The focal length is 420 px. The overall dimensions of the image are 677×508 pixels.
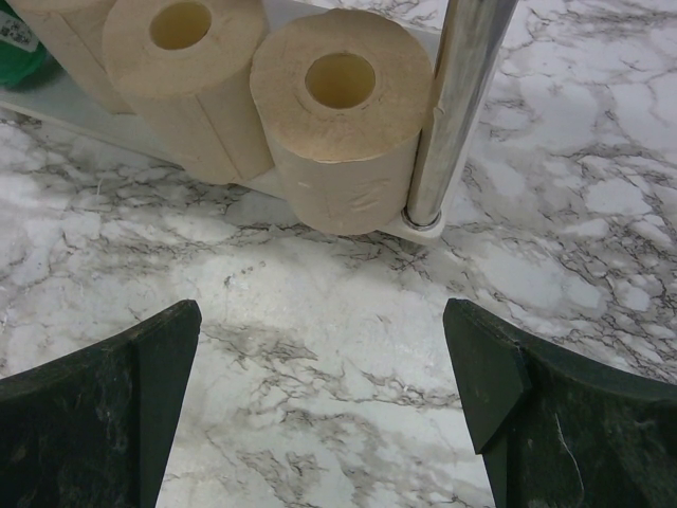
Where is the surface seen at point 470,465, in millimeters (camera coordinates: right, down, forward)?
(102, 165, 327)

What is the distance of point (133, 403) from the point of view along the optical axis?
3.93 inches

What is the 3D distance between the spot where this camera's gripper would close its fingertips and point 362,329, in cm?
22.4

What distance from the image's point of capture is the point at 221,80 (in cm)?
24.8

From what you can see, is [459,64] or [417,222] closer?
[459,64]

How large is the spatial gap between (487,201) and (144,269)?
33.5 centimetres

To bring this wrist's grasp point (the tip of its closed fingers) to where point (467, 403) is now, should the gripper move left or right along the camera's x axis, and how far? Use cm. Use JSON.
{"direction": "right", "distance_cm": 4.5}

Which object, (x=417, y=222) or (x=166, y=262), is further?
(x=166, y=262)

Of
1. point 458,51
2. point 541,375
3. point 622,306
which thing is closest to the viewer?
point 541,375

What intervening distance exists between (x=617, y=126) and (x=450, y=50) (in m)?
0.347

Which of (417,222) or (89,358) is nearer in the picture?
(89,358)

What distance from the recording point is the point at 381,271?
382mm

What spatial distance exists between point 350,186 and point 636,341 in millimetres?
287

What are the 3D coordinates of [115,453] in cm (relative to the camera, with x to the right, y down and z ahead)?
(-5.0, 4.4, 9.2)

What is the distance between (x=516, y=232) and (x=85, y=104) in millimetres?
420

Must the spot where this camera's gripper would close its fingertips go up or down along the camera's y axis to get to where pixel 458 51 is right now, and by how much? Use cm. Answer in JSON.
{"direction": "up", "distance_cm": 9.9}

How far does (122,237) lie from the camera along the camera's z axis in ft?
1.345

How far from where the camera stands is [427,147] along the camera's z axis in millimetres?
230

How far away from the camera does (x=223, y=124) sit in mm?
273

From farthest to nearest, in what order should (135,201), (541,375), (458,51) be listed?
(135,201)
(458,51)
(541,375)

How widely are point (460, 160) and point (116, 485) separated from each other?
314 millimetres

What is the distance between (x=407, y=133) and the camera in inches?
8.97

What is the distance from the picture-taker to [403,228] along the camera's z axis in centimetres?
32.6

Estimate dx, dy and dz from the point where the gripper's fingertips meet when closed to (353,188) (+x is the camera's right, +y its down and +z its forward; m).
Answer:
(0.015, -0.058, 0.102)

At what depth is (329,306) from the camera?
375 mm

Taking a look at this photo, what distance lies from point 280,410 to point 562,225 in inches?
11.94

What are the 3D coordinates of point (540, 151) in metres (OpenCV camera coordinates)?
(0.199, -0.104, 0.412)
